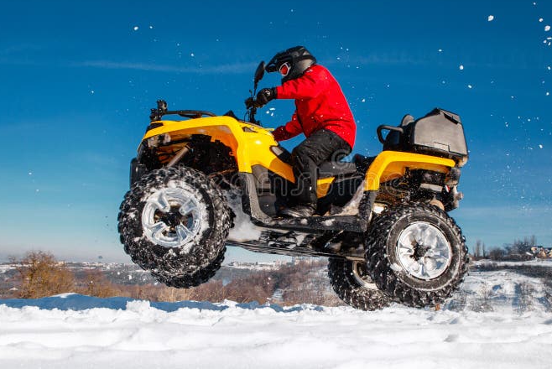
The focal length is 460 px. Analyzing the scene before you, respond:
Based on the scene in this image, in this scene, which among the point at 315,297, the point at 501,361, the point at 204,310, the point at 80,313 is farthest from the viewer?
the point at 315,297

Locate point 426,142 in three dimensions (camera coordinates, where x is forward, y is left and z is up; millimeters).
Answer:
(4857, -1625, 448)

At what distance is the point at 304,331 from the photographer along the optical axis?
3.10 meters

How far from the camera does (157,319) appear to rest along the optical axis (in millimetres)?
3652

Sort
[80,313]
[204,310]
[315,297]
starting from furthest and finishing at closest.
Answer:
1. [315,297]
2. [204,310]
3. [80,313]

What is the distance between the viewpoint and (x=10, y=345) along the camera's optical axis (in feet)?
6.81

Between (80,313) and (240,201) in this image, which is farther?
(240,201)

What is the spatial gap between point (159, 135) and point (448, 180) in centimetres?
321

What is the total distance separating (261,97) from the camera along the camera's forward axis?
16.2 ft

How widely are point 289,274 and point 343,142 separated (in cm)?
7134

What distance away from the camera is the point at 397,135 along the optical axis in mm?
5096

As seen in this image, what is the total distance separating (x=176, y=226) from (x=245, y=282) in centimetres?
5152

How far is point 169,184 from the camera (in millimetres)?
4405

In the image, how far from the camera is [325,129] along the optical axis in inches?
201

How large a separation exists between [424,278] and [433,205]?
2.59 ft

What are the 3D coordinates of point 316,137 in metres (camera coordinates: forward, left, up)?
(5.00, -0.45, 0.52)

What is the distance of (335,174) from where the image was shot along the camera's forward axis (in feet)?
16.4

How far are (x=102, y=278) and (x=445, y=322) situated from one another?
4689 centimetres

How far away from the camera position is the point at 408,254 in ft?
15.3

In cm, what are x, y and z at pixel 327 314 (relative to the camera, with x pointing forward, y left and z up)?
(479, -54, -136)

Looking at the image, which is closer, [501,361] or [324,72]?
[501,361]

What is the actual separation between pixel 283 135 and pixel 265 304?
228 centimetres

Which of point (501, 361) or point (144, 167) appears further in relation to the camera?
point (144, 167)
